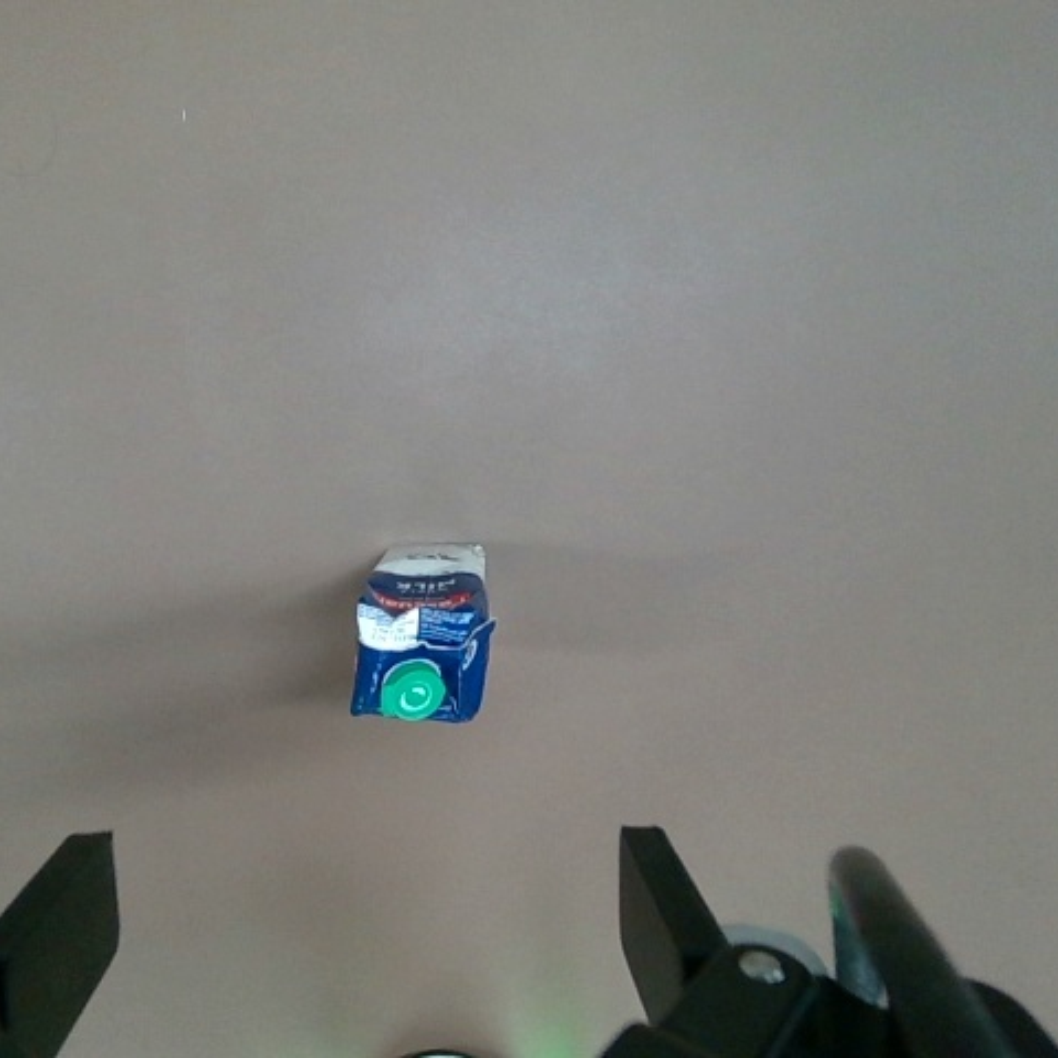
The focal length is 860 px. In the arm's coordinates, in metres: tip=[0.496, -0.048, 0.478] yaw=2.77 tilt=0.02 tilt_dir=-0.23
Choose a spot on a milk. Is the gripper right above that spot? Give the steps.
Milk: at (424, 640)
Going straight down, the gripper lands at: (414, 536)
Offset right in the picture ≈ 0.008 m
Offset up in the picture ≈ -0.030 m
Picture right, in the arm's axes = (cos(yaw), sin(yaw)) = (cos(2.77), sin(2.77)) = (-0.932, 0.363)
Picture up, in the arm's axes = (-sin(yaw), cos(yaw)) = (-0.363, -0.932)
Move = offset right * picture right + offset up * picture up = 0.008 * (-0.932, 0.363) + (-0.030) * (-0.363, -0.932) = (0.003, 0.031) m
Target = tip + move = (0.496, -0.048) + (0.003, 0.031) = (0.499, -0.017) m
Distance to move = sqrt(0.003^2 + 0.031^2) = 0.031 m
Lined up (within 0.02 m)? 0.031 >= 0.02, so no
